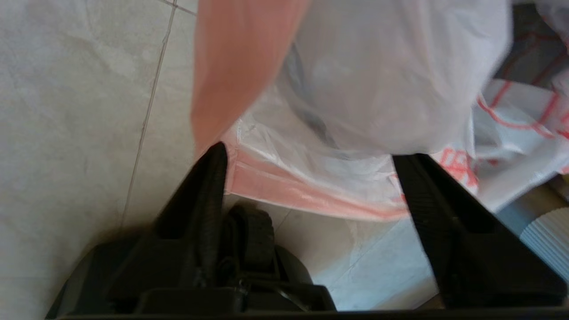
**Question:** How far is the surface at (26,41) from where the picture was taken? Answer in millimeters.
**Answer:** 327 millimetres.

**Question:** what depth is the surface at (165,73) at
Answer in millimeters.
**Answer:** 379 millimetres.

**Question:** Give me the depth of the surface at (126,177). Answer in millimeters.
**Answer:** 471 millimetres.

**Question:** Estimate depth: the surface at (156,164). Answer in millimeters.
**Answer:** 465 millimetres.

